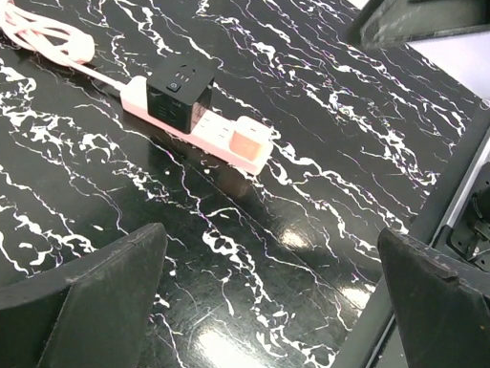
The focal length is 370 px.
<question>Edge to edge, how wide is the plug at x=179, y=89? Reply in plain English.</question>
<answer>Maybe 0.078 m.</answer>
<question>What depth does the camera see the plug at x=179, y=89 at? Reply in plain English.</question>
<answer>It's about 0.413 m away.</answer>
